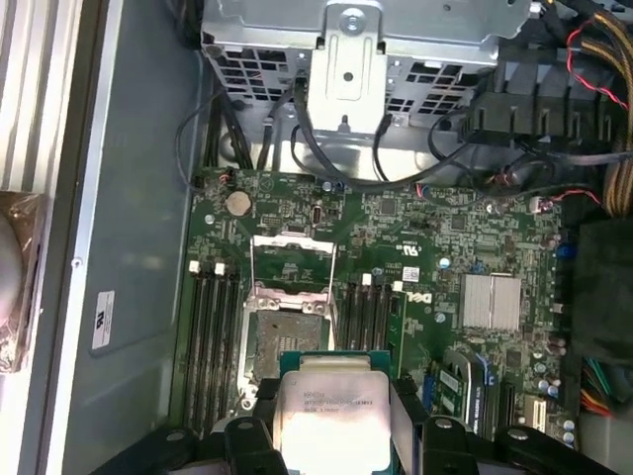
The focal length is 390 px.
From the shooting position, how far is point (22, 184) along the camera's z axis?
1.156 ft

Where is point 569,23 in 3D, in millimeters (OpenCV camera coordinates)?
(155, -133, 236)

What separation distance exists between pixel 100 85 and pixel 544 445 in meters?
0.22

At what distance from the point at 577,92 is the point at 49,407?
34.1 cm

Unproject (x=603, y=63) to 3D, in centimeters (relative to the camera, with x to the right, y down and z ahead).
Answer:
(18.3, -11.3, 24.6)

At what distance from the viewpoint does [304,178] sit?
1.071 ft

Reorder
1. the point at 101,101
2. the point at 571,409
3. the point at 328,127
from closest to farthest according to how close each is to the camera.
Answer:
1. the point at 101,101
2. the point at 328,127
3. the point at 571,409

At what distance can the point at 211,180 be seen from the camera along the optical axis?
327 millimetres

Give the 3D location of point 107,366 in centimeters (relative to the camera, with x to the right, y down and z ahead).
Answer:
(-11.7, 7.0, 21.9)

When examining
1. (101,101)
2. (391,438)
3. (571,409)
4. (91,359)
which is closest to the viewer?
(391,438)

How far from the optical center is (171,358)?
316 millimetres

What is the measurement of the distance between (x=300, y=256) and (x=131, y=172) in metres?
0.15

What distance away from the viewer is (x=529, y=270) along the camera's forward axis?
317 millimetres

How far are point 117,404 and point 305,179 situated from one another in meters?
0.21

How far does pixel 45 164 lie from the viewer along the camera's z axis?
353 millimetres

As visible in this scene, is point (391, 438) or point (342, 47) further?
point (342, 47)

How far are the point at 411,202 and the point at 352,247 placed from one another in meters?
0.06

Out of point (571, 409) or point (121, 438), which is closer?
point (121, 438)

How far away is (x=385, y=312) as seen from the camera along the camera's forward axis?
311 millimetres

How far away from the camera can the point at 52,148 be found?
0.35m

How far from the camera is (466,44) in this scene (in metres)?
0.25

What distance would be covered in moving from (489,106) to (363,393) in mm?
200

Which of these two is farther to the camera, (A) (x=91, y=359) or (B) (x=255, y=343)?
(B) (x=255, y=343)
